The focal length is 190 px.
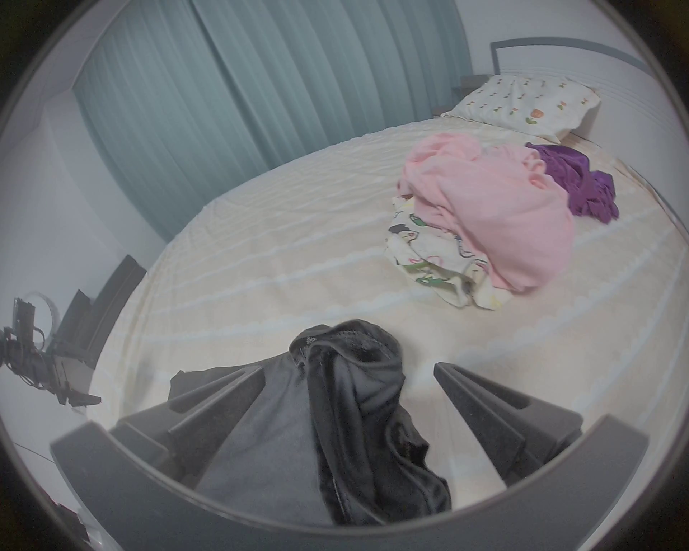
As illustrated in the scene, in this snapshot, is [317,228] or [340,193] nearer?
[317,228]

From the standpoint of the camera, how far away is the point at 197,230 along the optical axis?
68.8 centimetres

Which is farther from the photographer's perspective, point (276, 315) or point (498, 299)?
point (276, 315)

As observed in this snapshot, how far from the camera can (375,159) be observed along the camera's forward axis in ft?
1.631

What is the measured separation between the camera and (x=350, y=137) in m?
1.113

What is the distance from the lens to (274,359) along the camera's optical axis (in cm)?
17.9

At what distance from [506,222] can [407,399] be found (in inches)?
6.23

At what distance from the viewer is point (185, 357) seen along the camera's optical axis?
224 mm

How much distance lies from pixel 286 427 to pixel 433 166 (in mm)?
298

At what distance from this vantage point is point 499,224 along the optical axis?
0.384ft

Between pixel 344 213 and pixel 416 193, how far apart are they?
13.7cm

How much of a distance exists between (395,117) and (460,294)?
1.428m

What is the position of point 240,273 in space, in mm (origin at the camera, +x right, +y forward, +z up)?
(-190, 315, 4)

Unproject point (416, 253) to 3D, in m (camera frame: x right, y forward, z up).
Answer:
(0.074, 0.183, 0.023)

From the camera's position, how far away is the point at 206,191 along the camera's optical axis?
4.431ft

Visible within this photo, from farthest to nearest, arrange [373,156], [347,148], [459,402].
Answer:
[347,148] > [373,156] > [459,402]

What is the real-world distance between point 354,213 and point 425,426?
0.308 meters

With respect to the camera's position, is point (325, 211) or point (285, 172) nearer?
point (325, 211)

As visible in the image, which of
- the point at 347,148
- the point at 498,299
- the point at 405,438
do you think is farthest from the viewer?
the point at 347,148

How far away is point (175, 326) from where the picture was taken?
286 mm

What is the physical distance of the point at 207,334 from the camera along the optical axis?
9.48 inches

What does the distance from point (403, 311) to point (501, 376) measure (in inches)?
4.09

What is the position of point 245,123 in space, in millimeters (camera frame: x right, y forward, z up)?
(-695, 985, 1082)
